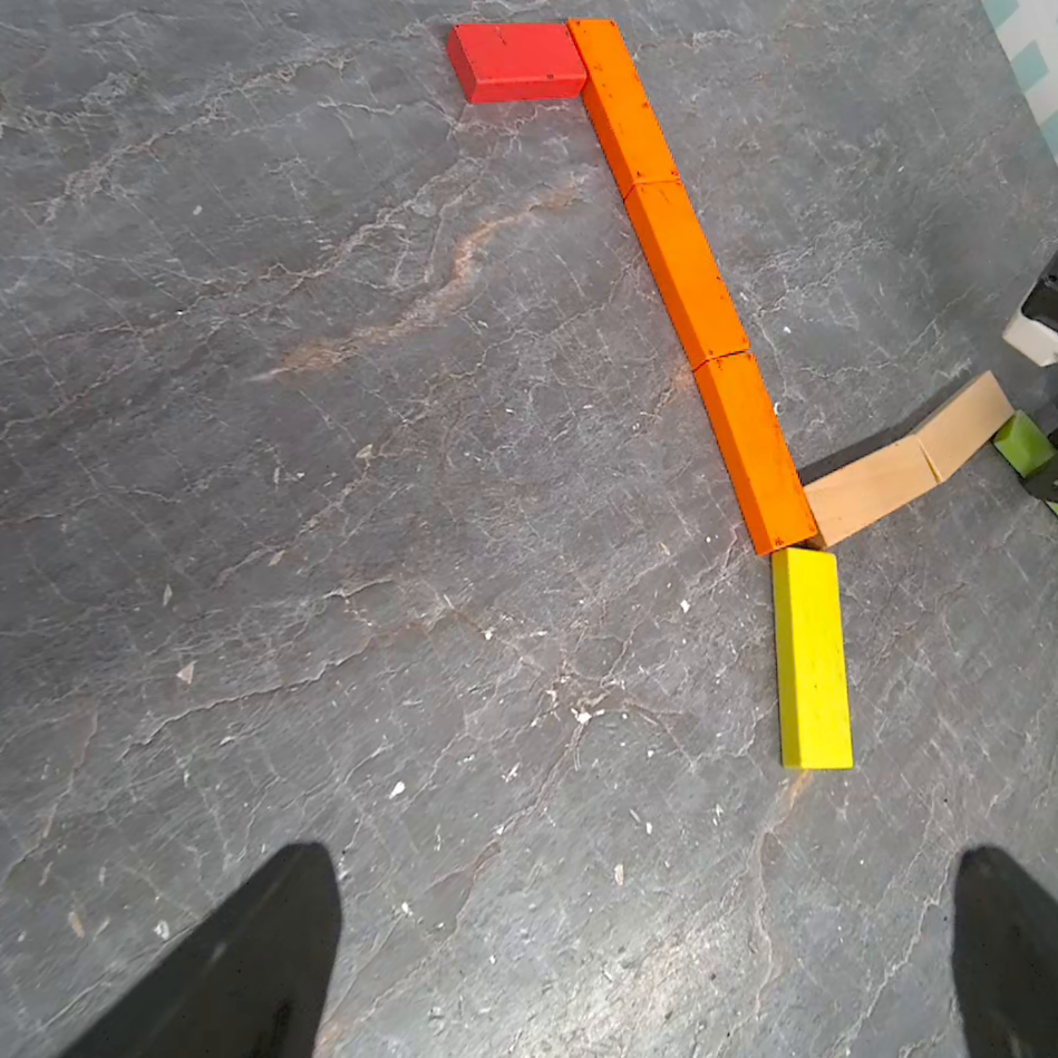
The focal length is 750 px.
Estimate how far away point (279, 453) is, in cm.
26.5
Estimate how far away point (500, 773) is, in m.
0.268
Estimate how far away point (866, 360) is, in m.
0.427
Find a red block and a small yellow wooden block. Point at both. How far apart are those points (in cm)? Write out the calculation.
Red block: at (513, 61), depth: about 35.0 cm
Small yellow wooden block: at (811, 623), depth: about 33.6 cm
Offset in the image plane: about 27.9 cm
Depth offset = 35.0 - 33.6 = 1.4 cm
Distance = sqrt(offset in the image plane^2 + depth offset^2) = sqrt(27.9^2 + 1.4^2) = 27.9 cm
